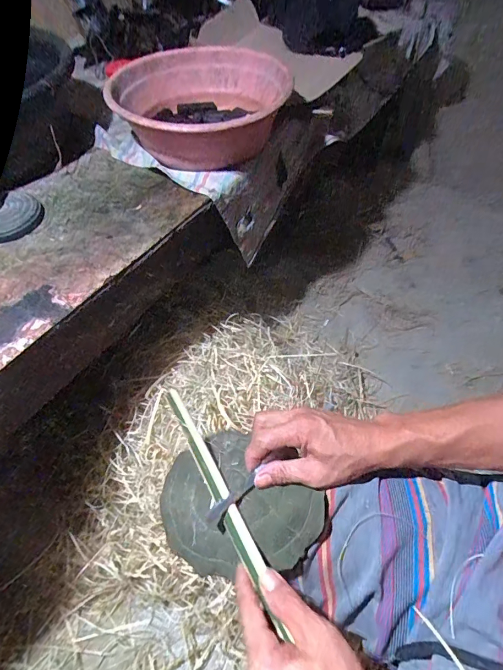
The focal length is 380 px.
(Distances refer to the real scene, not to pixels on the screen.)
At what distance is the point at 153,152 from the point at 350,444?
1.861 feet

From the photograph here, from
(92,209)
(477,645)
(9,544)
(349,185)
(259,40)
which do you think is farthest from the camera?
(349,185)

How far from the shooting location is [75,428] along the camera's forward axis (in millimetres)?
793

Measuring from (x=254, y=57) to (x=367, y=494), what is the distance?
0.742 m

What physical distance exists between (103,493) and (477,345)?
109.9 centimetres

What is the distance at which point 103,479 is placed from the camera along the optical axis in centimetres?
73.8

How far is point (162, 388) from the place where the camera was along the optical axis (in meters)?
0.742

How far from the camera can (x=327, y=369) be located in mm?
1018

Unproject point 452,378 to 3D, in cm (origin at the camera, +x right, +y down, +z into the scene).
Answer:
(56.4, 12.3, 108.1)

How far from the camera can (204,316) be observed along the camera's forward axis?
0.935 metres

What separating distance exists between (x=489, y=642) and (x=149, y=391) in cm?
59.5

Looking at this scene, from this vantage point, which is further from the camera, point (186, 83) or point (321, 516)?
point (186, 83)

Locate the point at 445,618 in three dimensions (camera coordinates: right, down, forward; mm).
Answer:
(169, 247, 336)

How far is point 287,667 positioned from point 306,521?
0.119m

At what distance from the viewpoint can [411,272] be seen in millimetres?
1338

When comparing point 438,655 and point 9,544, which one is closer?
point 438,655

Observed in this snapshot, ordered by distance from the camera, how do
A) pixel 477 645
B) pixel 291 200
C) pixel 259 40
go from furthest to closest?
pixel 291 200 → pixel 259 40 → pixel 477 645

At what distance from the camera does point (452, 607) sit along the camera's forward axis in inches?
13.18

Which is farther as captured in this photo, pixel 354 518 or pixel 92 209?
pixel 92 209

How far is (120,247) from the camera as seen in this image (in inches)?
22.31

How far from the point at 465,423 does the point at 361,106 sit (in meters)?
1.072

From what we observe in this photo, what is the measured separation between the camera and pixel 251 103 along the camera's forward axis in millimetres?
743

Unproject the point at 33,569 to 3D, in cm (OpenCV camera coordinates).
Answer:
(-41.2, 44.3, 72.6)
